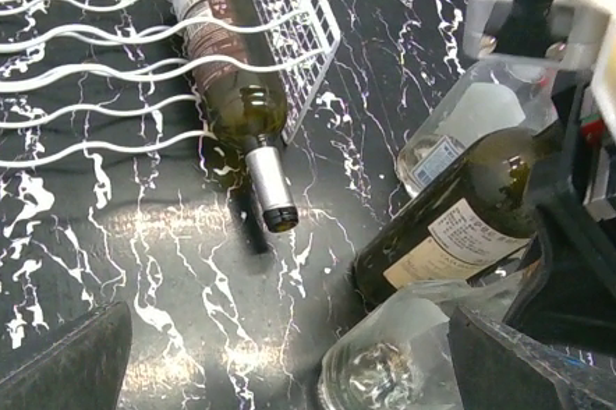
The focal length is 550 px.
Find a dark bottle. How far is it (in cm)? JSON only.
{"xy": [468, 219], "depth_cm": 35.0}
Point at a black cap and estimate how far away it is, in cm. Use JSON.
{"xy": [280, 219], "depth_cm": 44.8}
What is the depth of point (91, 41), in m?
0.515
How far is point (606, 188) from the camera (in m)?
0.170
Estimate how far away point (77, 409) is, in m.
0.113
